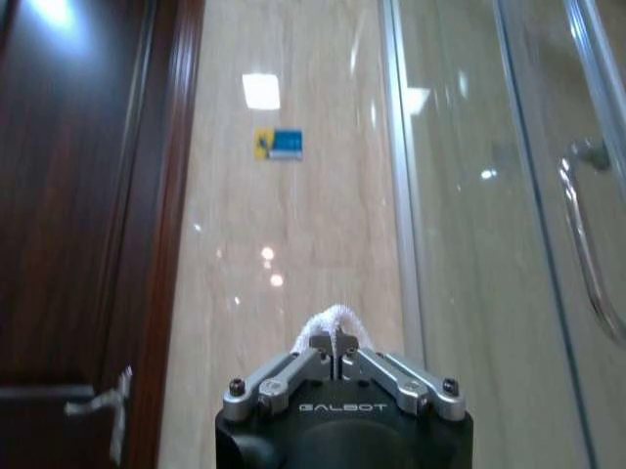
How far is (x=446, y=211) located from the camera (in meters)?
0.730

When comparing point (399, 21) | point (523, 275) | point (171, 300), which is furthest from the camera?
point (399, 21)

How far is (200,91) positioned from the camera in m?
0.827

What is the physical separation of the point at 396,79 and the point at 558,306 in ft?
2.120

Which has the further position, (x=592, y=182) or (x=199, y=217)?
(x=199, y=217)

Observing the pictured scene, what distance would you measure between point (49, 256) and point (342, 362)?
0.923m

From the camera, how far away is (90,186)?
84.9 centimetres

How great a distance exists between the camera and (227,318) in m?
0.692

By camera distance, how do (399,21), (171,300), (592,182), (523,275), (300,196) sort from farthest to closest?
(399,21) → (300,196) → (171,300) → (523,275) → (592,182)

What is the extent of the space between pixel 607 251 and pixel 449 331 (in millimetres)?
396

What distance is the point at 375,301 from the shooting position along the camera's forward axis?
0.726 meters

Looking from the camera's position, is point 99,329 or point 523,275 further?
point 99,329

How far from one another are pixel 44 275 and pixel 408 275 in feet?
2.904

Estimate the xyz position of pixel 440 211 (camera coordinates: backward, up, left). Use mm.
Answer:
(-736, 50, -280)

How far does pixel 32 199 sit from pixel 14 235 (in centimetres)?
8.0

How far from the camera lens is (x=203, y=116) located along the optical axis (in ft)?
2.660

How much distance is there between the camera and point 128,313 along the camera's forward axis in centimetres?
76.9

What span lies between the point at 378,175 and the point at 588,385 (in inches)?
21.97

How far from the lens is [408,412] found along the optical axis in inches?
5.29

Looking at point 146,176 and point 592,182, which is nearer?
point 592,182

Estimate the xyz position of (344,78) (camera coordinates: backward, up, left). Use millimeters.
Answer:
(-881, 336, -71)

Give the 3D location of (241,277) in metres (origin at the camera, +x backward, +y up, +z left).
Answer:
(-0.719, -0.062, 0.176)

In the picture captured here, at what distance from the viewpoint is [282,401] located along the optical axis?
0.448ft
